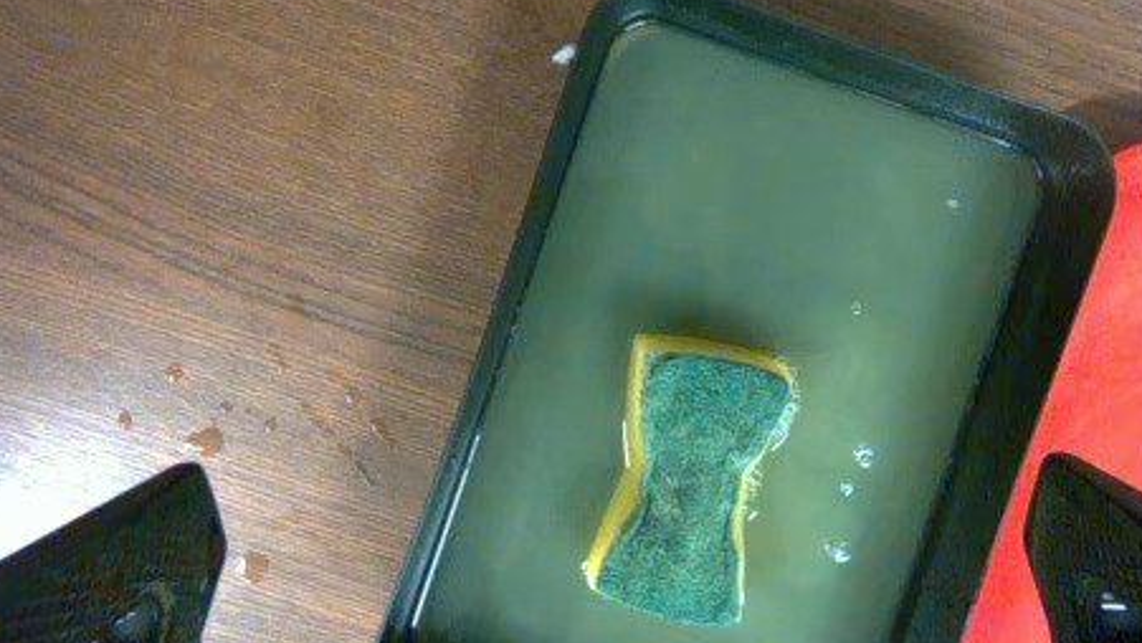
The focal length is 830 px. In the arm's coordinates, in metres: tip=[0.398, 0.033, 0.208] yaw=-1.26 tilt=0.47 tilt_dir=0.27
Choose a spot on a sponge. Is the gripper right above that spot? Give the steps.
Sponge: pixel (692, 479)
Spot straight below the gripper: (615, 315)
Gap right in the picture ≈ 0.015 m
Gap up in the picture ≈ -0.016 m
Picture right, in the arm's axes = (cos(yaw), sin(yaw)) = (cos(-1.26), sin(-1.26)) = (0.306, -0.952)
Picture up, in the arm's axes = (-sin(yaw), cos(yaw)) = (0.952, 0.306)
Move = gap right × picture right + gap up × picture up = 0.015 × (0.306, -0.952) + (-0.016) × (0.952, 0.306) = (-0.011, -0.019) m
New position = tip + move = (0.398, 0.033) + (-0.011, -0.019) = (0.387, 0.014) m
Distance to move = √((-0.011)² + (-0.019)²) = 0.022 m
Lined up (within 0.02 m)? 0.022 ≥ 0.02, so no
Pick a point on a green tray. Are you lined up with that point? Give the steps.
Green tray: pixel (553, 239)
Spot straight below the gripper: (615, 315)
Gap right in the picture ≈ -0.023 m
Gap up in the picture ≈ 0.029 m
Picture right, in the arm's axes = (cos(yaw), sin(yaw)) = (cos(-1.26), sin(-1.26)) = (0.306, -0.952)
Picture up, in the arm's axes = (-sin(yaw), cos(yaw)) = (0.952, 0.306)
Move = gap right × picture right + gap up × picture up = -0.023 × (0.306, -0.952) + 0.029 × (0.952, 0.306) = (0.021, 0.031) m
New position = tip + move = (0.398, 0.033) + (0.021, 0.031) = (0.419, 0.064) m
Distance to move = √(0.021² + 0.031²) = 0.037 m
Lined up (within 0.02 m)? 0.037 ≥ 0.02, so no
